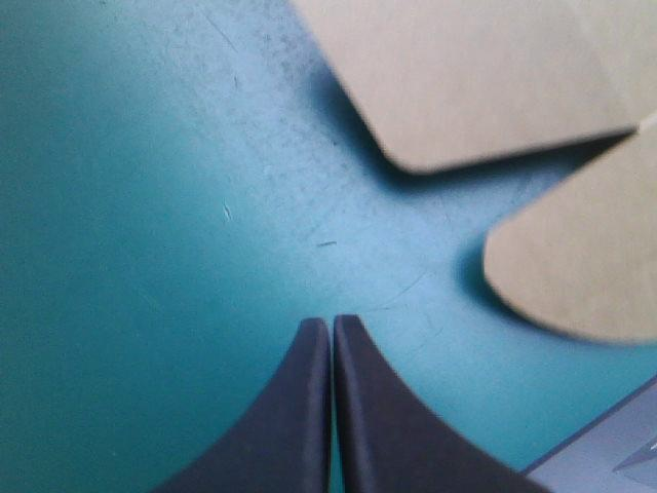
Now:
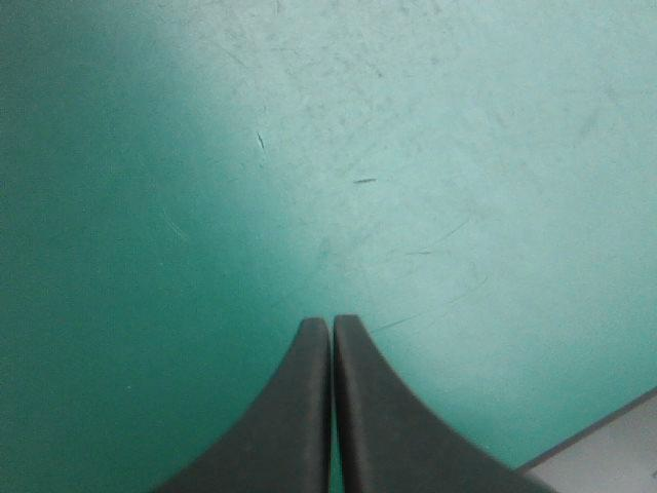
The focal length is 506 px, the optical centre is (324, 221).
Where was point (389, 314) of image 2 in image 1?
hidden
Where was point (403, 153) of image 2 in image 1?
[360, 215]
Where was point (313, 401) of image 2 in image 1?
on the gripper
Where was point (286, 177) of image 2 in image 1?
[254, 244]
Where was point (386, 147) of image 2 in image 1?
[344, 210]
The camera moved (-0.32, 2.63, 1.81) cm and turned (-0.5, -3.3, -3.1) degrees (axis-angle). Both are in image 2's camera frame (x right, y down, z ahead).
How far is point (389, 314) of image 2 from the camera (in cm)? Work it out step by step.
Same point in image 1: hidden, so can't triangulate
Depth ≈ 20.4 cm
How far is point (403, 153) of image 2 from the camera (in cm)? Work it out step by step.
Same point in image 1: (360, 215)
Lens distortion: small
With the camera's turn undone = (360, 215) rotated by (0.5, 3.3, 3.1) degrees = (390, 213)
Shift in y = 213 − 153 = 60 px
Pixels from centre = 213 − 221 = -8 px
Depth = (focal length × move down − pixels from centre × move ahead) ÷ shift = (506 × 2.63 − (-8) × 1.81) ÷ 60 = (1330.78 − (-14.48)) ÷ 60 = 1345.26 ÷ 60 = 22.4 cm
